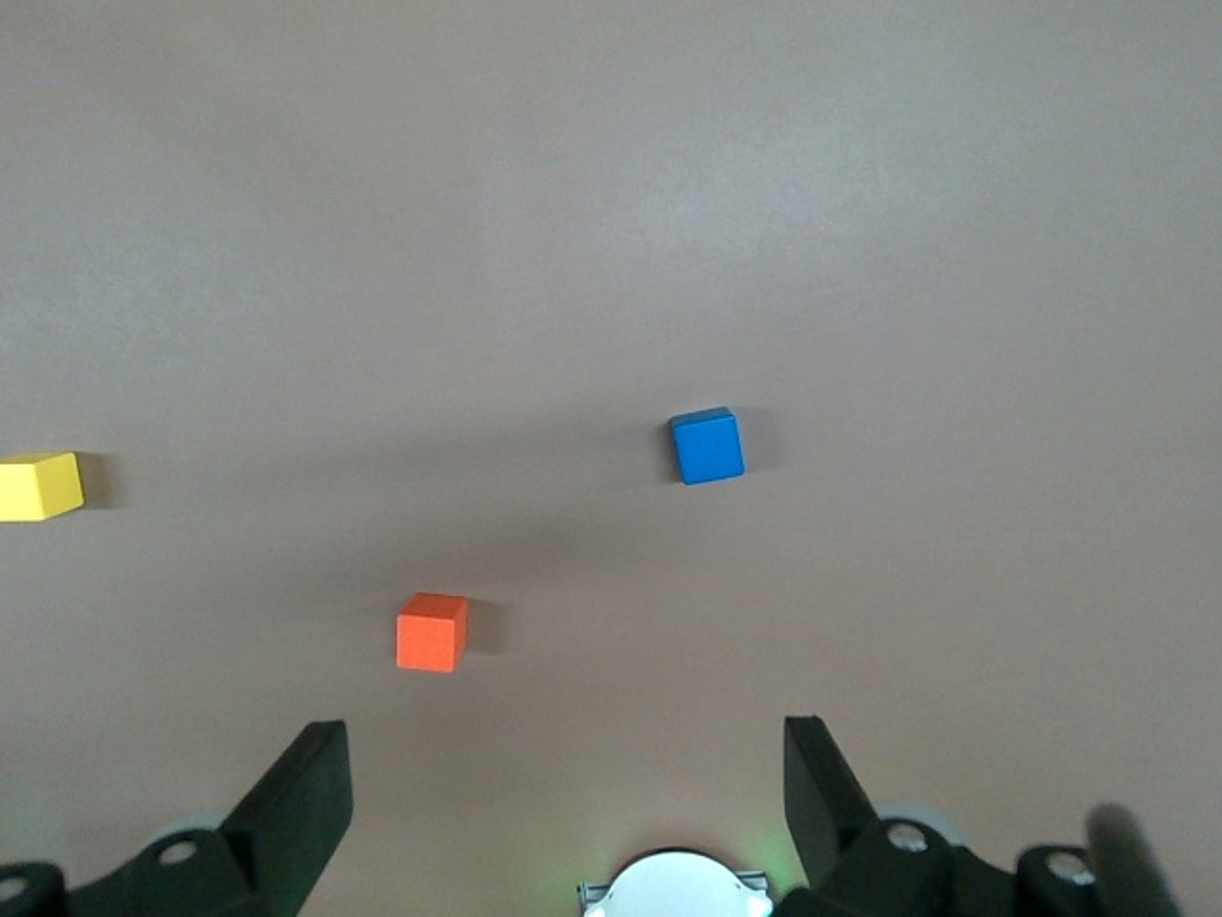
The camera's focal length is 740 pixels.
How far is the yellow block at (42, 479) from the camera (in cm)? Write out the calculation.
Actual size ~ 5.5 cm
Edges: (42, 453), (42, 518)
Apparent size = 518 - 453 = 65 px
Distance from the camera = focal length * actual size / apparent size = 740 * 5.5 / 65 = 62.6 cm
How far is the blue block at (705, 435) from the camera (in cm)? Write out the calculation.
Actual size ~ 5.8 cm
Edges: (701, 411), (715, 480)
Apparent size = sqrt((715 - 701)**2 + (480 - 411)**2) = 70 px
Distance from the camera = focal length * actual size / apparent size = 740 * 5.8 / 70 = 61.3 cm
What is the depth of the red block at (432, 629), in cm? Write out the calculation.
Actual size ~ 6.5 cm
Edges: (432, 595), (432, 669)
Apparent size = 669 - 595 = 74 px
Distance from the camera = focal length * actual size / apparent size = 740 * 6.5 / 74 = 65.0 cm
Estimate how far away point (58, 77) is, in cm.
58.6
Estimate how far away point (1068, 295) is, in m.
0.596
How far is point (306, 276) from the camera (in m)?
0.613
